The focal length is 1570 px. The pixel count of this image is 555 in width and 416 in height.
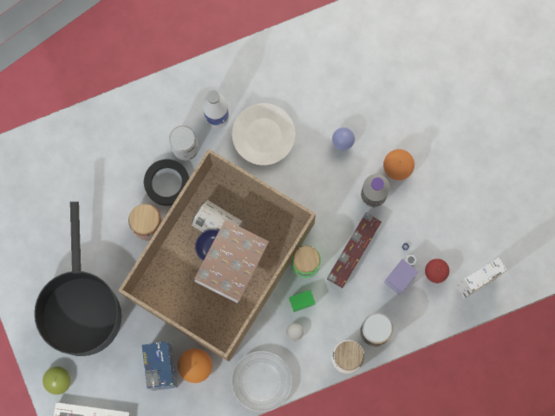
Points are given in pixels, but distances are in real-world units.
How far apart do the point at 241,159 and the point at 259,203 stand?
0.121 metres

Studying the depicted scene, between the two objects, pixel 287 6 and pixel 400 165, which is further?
pixel 287 6

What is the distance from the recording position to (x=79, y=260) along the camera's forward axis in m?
3.763

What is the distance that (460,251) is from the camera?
12.726ft

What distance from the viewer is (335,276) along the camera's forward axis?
12.573 feet

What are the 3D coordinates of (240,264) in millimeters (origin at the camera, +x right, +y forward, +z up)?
(-88, 3752, -135)

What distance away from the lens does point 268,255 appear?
12.718ft

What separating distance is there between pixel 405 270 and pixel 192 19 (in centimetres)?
137.6

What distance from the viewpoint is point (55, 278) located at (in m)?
3.764

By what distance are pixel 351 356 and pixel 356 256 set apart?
0.260 meters

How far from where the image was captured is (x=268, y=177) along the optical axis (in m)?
3.909

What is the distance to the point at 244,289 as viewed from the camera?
3.729 m

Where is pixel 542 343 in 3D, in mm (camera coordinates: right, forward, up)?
(785, 4661, -402)

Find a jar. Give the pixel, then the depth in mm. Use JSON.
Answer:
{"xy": [348, 356], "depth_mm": 3730}

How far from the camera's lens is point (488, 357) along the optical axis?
465.5 cm

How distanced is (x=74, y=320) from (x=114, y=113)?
1.721ft

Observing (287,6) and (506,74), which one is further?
(287,6)
